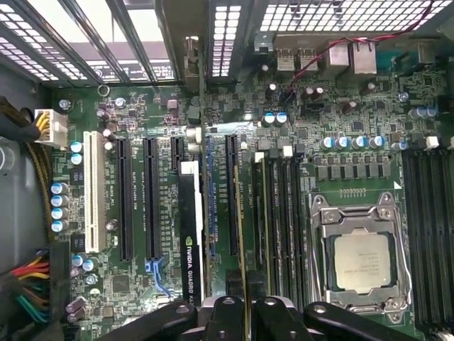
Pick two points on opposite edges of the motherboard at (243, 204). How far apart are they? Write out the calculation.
True span ≈ 27.0 cm
Edge pixels: (54, 206), (405, 204)
Span in the image = √((405 − 54)² + (206 − 204)²) = 351 px
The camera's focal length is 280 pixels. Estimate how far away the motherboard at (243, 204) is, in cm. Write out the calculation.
Depth = focal length × true span / span in the image = 280 × 27.0 / 351 = 21.5 cm
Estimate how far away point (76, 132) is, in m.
0.213
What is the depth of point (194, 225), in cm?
14.6
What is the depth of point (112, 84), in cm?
21.5
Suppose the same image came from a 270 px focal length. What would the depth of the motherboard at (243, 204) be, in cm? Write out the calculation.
Depth = focal length × true span / span in the image = 270 × 27.0 / 351 = 20.8 cm
